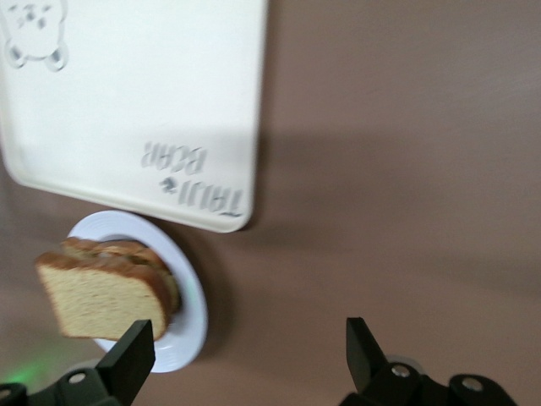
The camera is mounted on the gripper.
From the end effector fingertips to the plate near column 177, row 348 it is 283 mm.
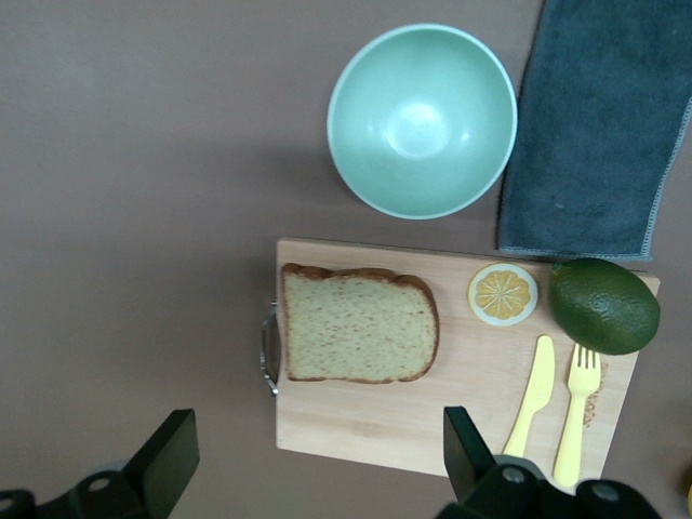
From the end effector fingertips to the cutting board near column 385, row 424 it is 290 mm.
